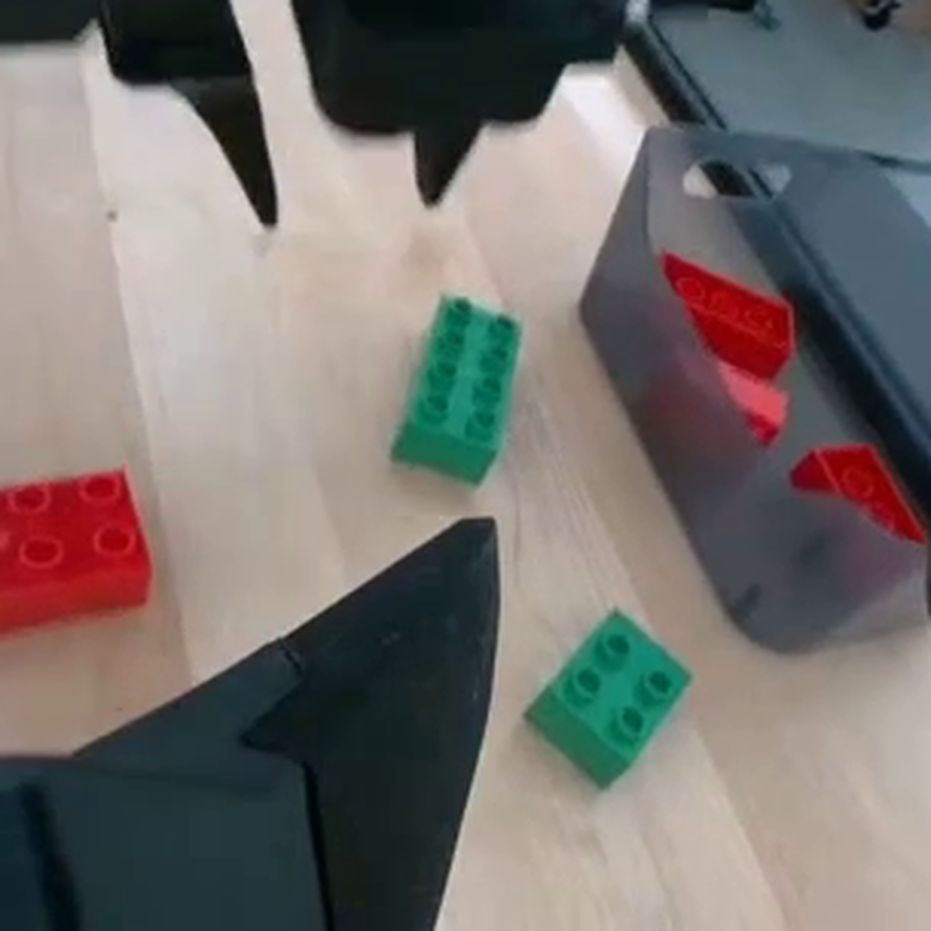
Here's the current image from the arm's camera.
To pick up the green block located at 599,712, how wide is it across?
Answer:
About 40 mm, judging by the image.
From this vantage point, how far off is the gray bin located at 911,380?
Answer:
That's 426 mm.
